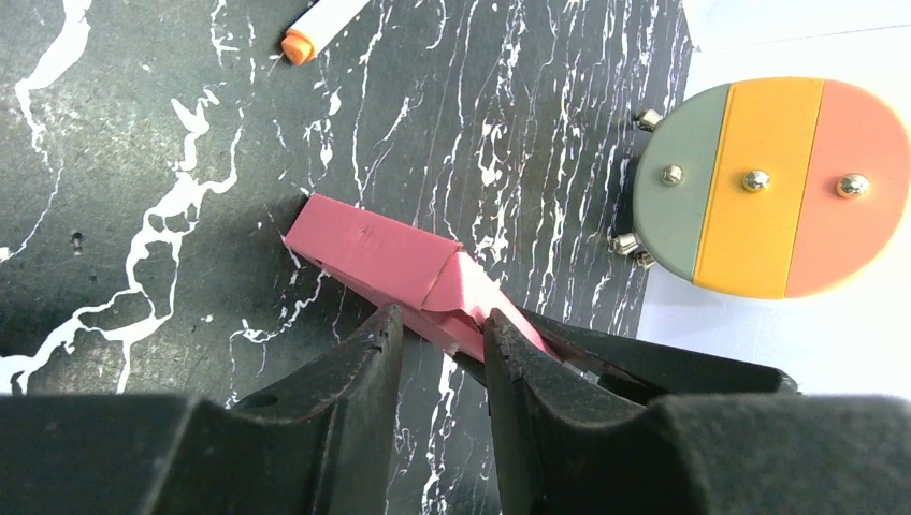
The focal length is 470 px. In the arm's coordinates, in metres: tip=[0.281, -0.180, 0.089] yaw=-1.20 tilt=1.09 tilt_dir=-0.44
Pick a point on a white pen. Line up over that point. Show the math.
White pen: pixel (312, 29)
Where the gripper would land: (439, 317)
Offset right in the picture ≈ 0.010 m (as if seen from straight overhead; perspective puts the point's pixel left of the landing spot)
Offset up in the picture ≈ 0.098 m
Picture right, in the arm's axes = (cos(yaw), sin(yaw)) = (cos(-1.20), sin(-1.20)) = (0.362, -0.932)
Picture up, in the arm's axes = (-sin(yaw), cos(yaw)) = (0.932, 0.362)
Move = offset right · picture right + offset up · picture up = 0.010 · (0.362, -0.932) + 0.098 · (0.932, 0.362) = (0.095, 0.026) m
Target = tip + move = (0.281, -0.180) + (0.095, 0.026) = (0.376, -0.154) m
Length of the move = √(0.095² + 0.026²) = 0.098 m
Lined up before the move (within 0.02 m)? 0.098 ≥ 0.02, so no
